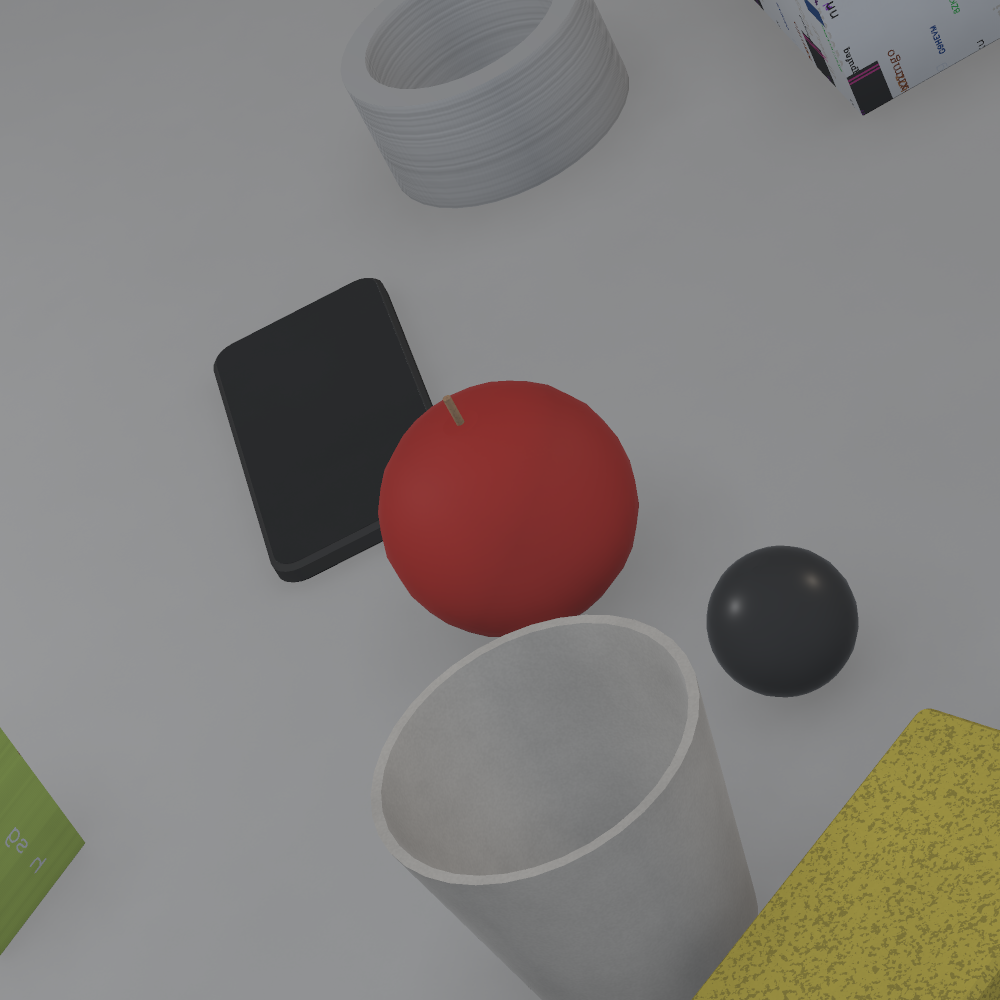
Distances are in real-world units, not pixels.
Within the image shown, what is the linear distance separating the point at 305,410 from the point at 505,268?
9.0 centimetres

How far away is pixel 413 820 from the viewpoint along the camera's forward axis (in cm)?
82.9

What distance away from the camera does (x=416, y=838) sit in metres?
0.826

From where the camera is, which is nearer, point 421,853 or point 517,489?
point 421,853

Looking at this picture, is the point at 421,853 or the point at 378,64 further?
the point at 378,64

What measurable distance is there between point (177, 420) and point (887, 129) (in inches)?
10.69

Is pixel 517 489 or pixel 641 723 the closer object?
pixel 641 723

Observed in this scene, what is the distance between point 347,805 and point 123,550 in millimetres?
182

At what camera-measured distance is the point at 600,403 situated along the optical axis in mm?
1040

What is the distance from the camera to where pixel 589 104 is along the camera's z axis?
1.148 metres

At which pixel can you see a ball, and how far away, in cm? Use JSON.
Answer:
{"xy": [782, 621], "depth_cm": 87.4}

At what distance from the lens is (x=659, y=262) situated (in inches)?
42.70

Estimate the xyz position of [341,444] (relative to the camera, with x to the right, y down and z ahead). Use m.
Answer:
(-0.053, -0.019, 1.068)

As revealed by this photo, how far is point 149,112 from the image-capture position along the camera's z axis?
1.311 m

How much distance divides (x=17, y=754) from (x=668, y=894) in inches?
9.73

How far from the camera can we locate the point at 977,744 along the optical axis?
0.822 metres

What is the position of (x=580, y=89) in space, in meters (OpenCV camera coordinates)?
(0.029, -0.148, 1.143)

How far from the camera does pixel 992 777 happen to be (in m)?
0.811
